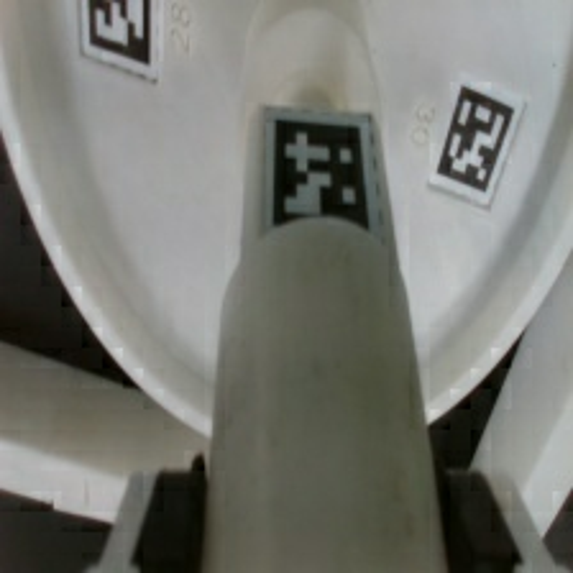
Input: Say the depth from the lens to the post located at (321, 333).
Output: 75 mm
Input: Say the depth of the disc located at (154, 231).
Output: 163 mm
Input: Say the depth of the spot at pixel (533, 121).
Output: 145 mm
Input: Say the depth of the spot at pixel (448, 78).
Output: 140 mm
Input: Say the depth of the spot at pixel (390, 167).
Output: 152 mm
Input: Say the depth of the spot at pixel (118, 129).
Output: 148 mm
